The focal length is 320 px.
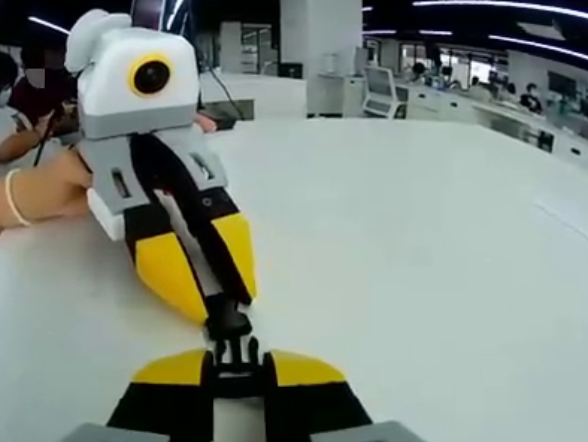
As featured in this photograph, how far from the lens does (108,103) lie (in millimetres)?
147

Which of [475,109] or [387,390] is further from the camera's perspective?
[475,109]

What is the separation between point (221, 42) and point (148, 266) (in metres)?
5.649

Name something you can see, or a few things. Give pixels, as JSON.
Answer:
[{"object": "pale band", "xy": [9, 199]}]

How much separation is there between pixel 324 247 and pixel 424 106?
2.733 metres

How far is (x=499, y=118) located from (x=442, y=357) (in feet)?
8.847

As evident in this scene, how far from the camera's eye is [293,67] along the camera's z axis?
4.411 meters

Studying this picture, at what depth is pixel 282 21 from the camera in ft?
14.321

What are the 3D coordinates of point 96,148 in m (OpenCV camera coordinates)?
(-0.117, -0.044, 0.157)

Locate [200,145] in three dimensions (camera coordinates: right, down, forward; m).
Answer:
(-0.060, -0.050, 0.195)

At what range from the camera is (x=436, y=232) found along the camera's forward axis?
0.260 meters

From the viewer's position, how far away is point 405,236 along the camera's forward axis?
25.0 cm

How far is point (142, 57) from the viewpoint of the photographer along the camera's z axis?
5.59 inches

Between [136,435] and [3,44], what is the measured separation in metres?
5.943

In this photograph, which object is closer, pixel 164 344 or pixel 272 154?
pixel 164 344

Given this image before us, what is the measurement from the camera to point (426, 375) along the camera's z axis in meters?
0.132

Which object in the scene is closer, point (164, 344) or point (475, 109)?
point (164, 344)

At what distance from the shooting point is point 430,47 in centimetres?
470.0
